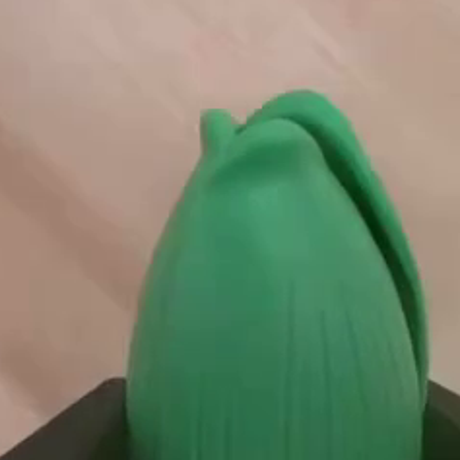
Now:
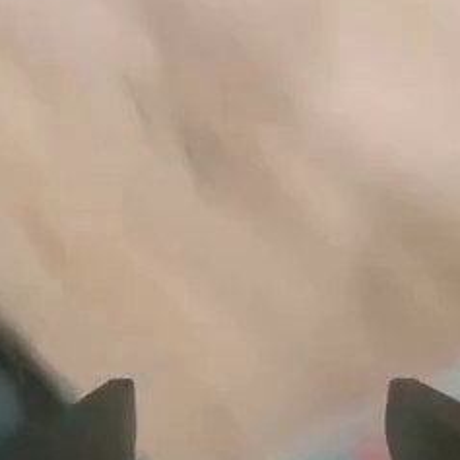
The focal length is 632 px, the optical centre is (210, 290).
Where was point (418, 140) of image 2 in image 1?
out of view
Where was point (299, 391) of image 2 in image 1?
out of view
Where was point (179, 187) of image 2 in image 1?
out of view
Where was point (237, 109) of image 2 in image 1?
hidden
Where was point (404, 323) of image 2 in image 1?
out of view
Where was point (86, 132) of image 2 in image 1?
out of view
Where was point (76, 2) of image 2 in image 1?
out of view
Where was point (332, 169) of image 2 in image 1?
out of view
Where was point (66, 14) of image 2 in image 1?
out of view
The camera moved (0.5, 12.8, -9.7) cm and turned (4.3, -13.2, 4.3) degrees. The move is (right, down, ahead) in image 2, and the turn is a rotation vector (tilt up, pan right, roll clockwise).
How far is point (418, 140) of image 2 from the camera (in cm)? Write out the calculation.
Match in image 1: out of view, so can't triangulate
Estimated depth ≈ 26.0 cm
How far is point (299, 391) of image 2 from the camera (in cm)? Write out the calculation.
Match in image 1: out of view, so can't triangulate
Estimated depth ≈ 30.0 cm
